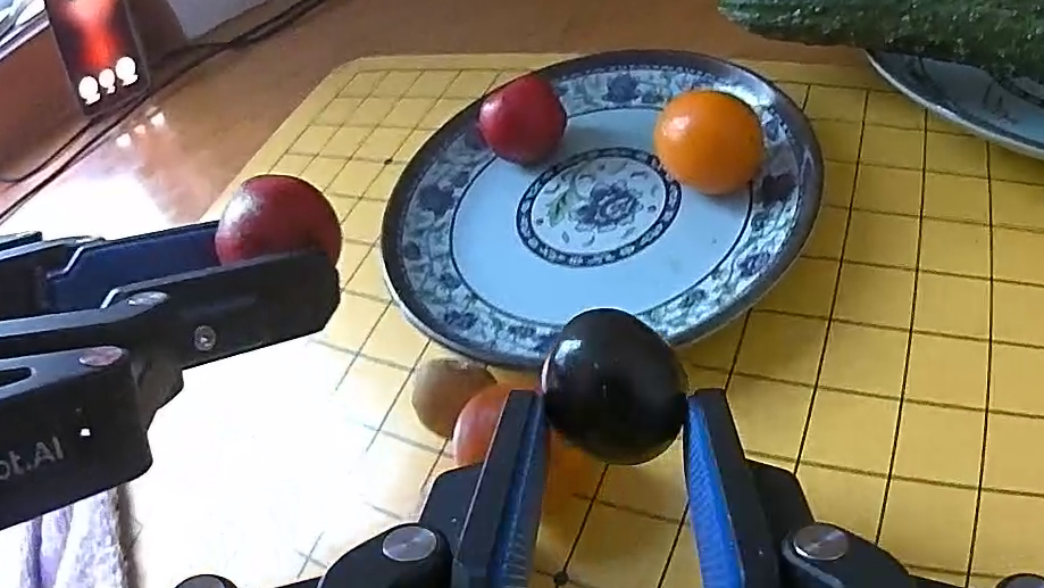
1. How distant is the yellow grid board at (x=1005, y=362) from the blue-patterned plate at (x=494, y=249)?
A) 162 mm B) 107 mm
A
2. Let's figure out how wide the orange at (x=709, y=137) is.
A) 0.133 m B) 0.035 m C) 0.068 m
B
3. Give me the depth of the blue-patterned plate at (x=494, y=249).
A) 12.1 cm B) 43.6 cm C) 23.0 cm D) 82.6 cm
C
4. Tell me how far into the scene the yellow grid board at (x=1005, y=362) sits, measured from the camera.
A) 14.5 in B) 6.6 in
B
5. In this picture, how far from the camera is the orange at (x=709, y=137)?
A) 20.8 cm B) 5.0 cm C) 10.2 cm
A
